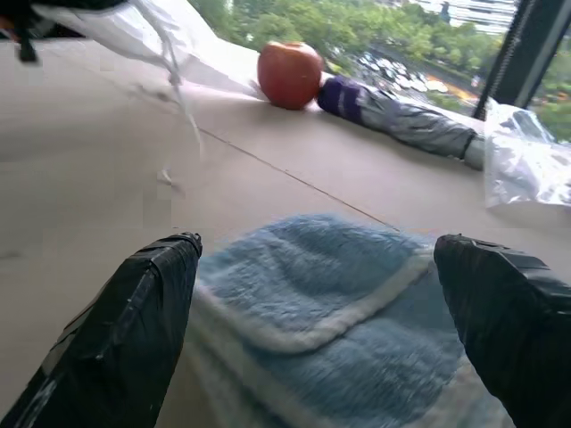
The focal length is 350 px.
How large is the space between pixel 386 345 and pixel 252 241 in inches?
3.37

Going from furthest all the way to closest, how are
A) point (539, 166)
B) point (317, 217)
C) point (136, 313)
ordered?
point (539, 166), point (317, 217), point (136, 313)

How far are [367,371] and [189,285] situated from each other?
0.255 feet

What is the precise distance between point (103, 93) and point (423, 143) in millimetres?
393

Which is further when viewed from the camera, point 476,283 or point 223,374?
point 223,374

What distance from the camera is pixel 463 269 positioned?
0.285ft

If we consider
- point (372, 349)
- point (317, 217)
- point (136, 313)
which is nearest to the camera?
point (136, 313)

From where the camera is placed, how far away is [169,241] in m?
0.094

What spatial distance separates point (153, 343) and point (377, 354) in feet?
0.318

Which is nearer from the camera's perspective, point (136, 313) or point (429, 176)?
point (136, 313)

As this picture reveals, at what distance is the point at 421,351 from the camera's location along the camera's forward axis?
13.6cm

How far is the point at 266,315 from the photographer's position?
0.487ft

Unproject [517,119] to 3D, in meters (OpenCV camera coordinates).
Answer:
(0.268, -0.111, 0.398)

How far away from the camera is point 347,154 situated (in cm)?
37.0

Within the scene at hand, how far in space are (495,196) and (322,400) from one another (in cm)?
28.2

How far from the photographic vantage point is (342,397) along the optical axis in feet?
0.412

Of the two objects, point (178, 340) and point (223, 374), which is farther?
point (223, 374)

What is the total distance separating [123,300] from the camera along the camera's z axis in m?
0.062

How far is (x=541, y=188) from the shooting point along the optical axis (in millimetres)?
307

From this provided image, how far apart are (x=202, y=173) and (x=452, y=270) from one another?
0.245 meters

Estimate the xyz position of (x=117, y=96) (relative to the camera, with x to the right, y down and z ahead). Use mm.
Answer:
(-204, -150, 438)

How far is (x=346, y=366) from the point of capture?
13.3 cm

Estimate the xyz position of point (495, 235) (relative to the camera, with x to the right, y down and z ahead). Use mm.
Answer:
(165, 15, 271)
